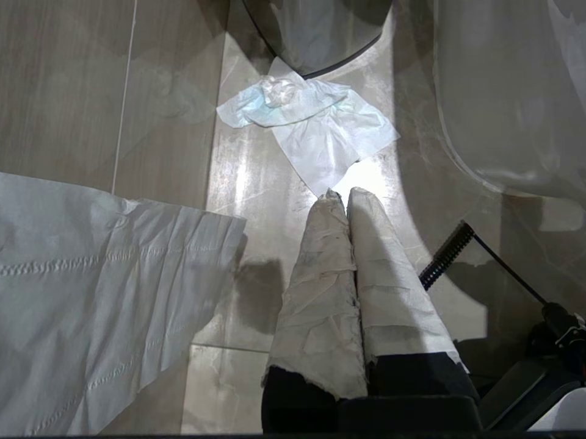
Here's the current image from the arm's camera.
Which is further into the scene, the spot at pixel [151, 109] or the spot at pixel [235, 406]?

The spot at pixel [235, 406]

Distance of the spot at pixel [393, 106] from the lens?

62.6 centimeters

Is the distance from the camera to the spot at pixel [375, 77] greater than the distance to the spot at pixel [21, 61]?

Yes

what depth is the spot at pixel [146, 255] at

18.1 centimeters

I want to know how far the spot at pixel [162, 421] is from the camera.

54.5 centimeters

